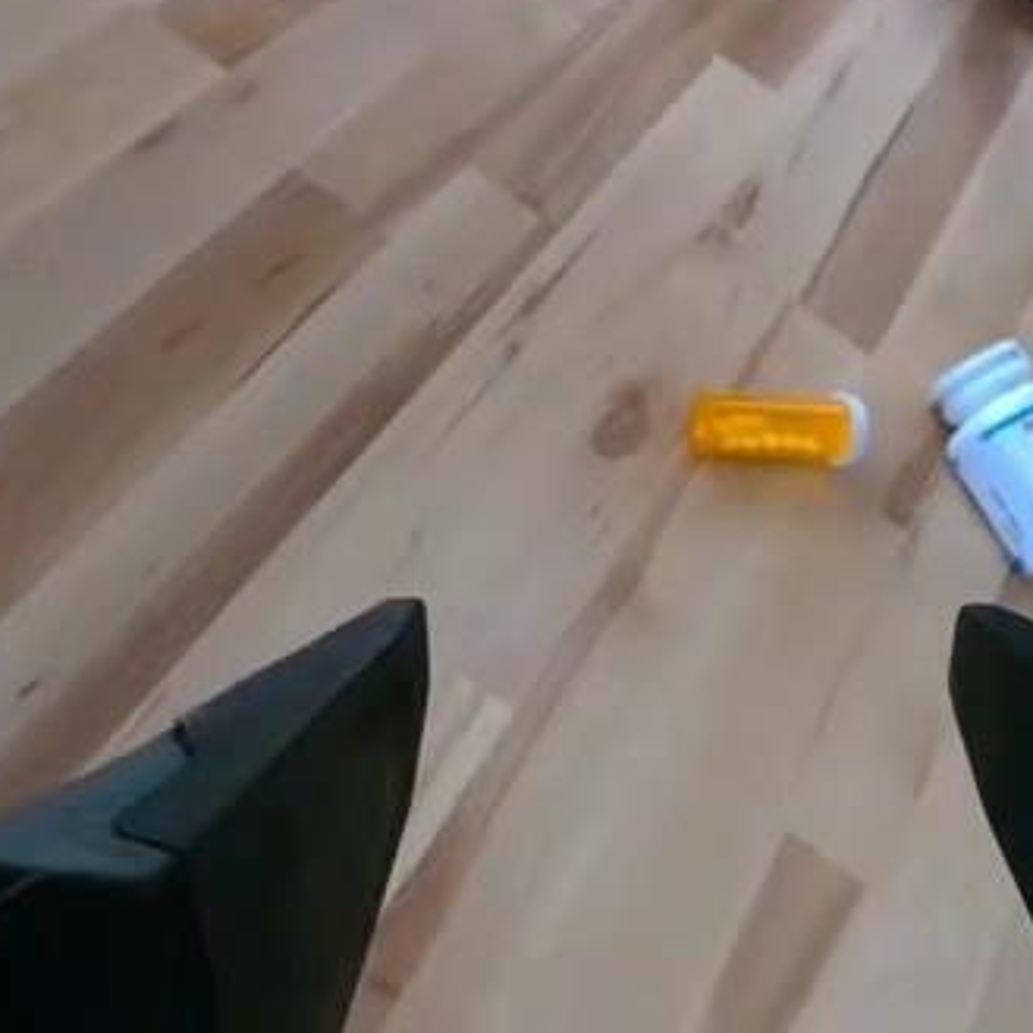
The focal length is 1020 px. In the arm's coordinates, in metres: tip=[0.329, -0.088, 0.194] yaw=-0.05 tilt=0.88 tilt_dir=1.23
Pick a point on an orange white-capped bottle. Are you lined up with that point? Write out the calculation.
Orange white-capped bottle: pixel (748, 425)
Going straight down, the gripper lands at: (410, 868)
Offset right in the picture ≈ 0.104 m
Offset up in the picture ≈ 0.153 m
Picture right, in the arm's axes = (cos(yaw), sin(yaw)) = (cos(-0.05), sin(-0.05)) = (0.999, -0.050)
Picture up, in the arm's axes = (-sin(yaw), cos(yaw)) = (0.050, 0.999)
Move = offset right · picture right + offset up · picture up = 0.104 · (0.999, -0.050) + 0.153 · (0.050, 0.999) = (0.112, 0.148) m
Target = tip + move = (0.329, -0.088) + (0.112, 0.148) = (0.441, 0.060) m
Length of the move = √(0.112² + 0.148²) = 0.186 m
Lined up (within 0.02 m)? 0.186 ≥ 0.02, so no
